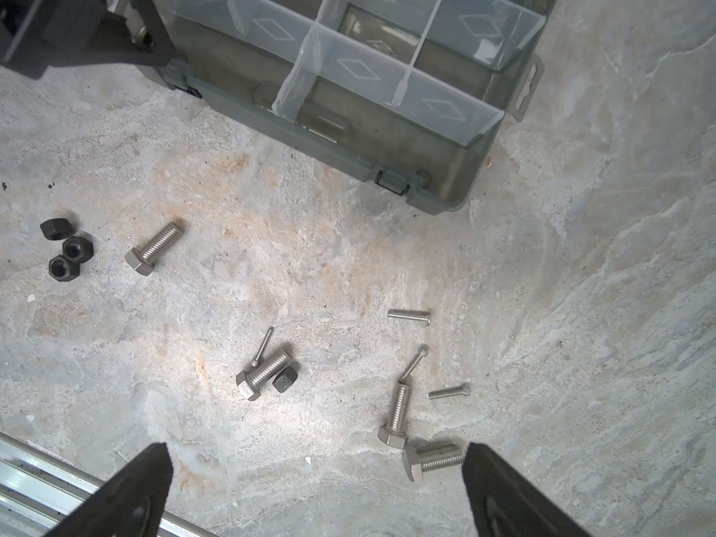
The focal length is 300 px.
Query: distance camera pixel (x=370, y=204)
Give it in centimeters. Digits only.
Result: 28.1
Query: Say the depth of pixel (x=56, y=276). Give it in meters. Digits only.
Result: 0.242
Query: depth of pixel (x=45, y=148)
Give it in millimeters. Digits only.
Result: 255
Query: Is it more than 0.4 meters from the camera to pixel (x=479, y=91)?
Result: no
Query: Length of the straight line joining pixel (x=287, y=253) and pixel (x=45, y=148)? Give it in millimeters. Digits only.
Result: 251
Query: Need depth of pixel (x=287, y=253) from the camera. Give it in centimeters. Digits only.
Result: 27.3
